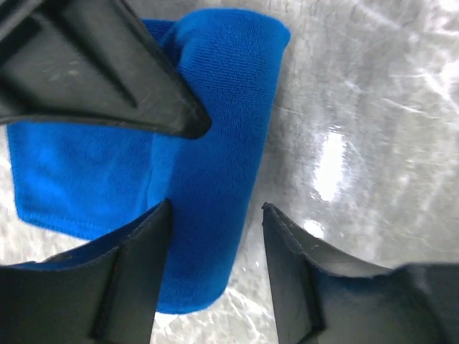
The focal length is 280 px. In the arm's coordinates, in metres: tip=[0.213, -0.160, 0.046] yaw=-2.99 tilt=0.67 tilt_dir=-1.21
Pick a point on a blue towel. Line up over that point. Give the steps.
Blue towel: pixel (87, 179)
Spot straight below the gripper: (217, 207)
Gap right in the picture ≈ -0.102 m
Gap up in the picture ≈ 0.001 m
Picture right, in the arm's axes = (cos(yaw), sin(yaw)) = (cos(-2.99), sin(-2.99)) = (-0.989, -0.151)
Picture up, in the arm's axes = (-sin(yaw), cos(yaw)) = (0.151, -0.989)
Move = gap right · picture right + gap up · picture up = -0.102 · (-0.989, -0.151) + 0.001 · (0.151, -0.989) = (0.101, 0.014) m
New position = tip + move = (0.213, -0.160) + (0.101, 0.014) = (0.314, -0.146) m
Distance to move = √(0.101² + 0.014²) = 0.102 m
Lined up to begin with (within 0.02 m)? 0.102 ≥ 0.02, so no
